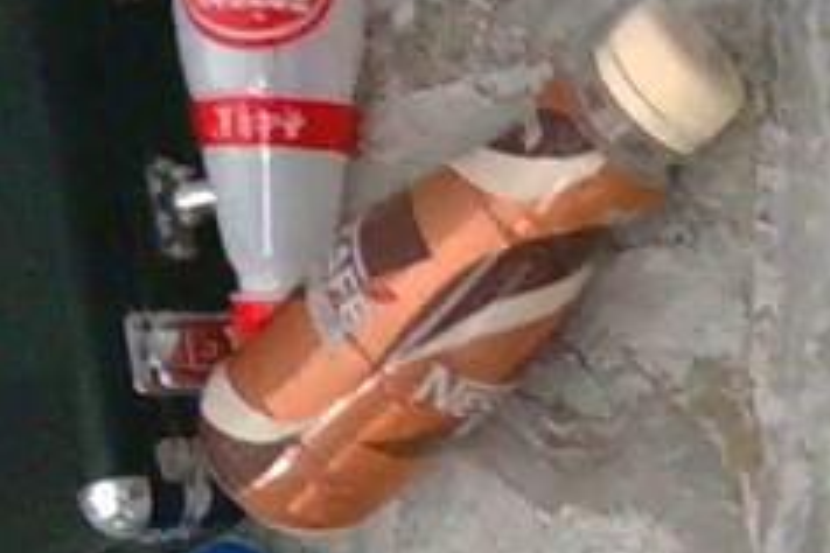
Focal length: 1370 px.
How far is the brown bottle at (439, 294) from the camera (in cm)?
33.9
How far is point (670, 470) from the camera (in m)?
0.333
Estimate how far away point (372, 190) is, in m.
0.411
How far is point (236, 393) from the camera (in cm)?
35.1
